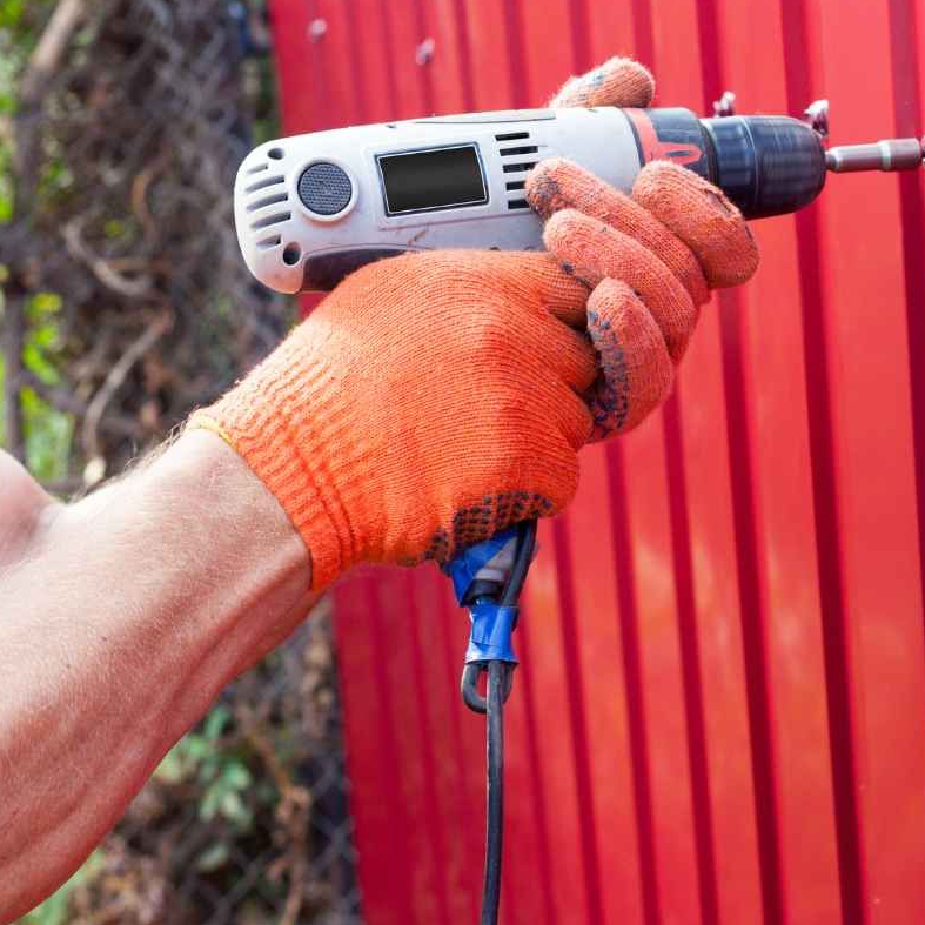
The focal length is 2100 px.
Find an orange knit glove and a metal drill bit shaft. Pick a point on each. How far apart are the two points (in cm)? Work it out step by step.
Orange knit glove: pixel (486, 364), depth: about 86.4 cm
Metal drill bit shaft: pixel (882, 155), depth: about 84.7 cm
Gap across the image: about 18.0 cm
Depth gap = 86.4 - 84.7 = 1.7 cm
Straight-line distance = sqrt(gap across the image^2 + depth gap^2) = sqrt(18.0^2 + 1.7^2) = 18.1 cm
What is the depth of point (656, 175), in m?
0.867
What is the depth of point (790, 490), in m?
1.025
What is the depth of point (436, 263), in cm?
87.7
